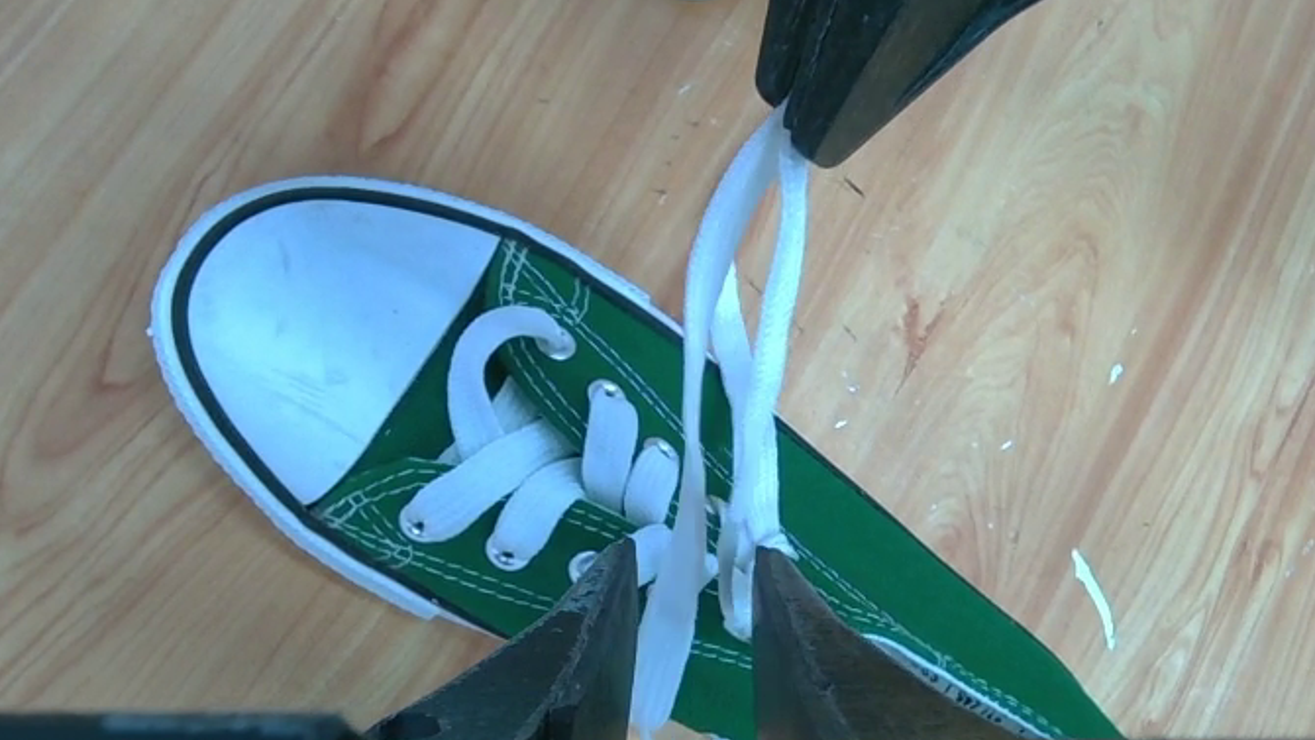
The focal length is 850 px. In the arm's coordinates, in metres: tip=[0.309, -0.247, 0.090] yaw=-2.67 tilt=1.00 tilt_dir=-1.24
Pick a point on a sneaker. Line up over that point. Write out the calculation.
Sneaker: pixel (424, 368)
Going straight down, the gripper lands at: (669, 559)
Error right in the picture ~ -0.051 m
Error up in the picture ~ 0.038 m
Picture right, in the arm's axes = (cos(yaw), sin(yaw)) = (cos(-2.67), sin(-2.67)) = (-0.891, -0.454)
Picture up, in the arm's axes = (-sin(yaw), cos(yaw)) = (0.454, -0.891)
Move = error right * picture right + error up * picture up = -0.051 * (-0.891, -0.454) + 0.038 * (0.454, -0.891) = (0.063, -0.011) m
Target = tip + move = (0.309, -0.247) + (0.063, -0.011) = (0.372, -0.258) m
Length of the move = sqrt(0.063**2 + (-0.011)**2) = 0.064 m
Lined up already (within 0.02 m)? 0.064 >= 0.02, so no
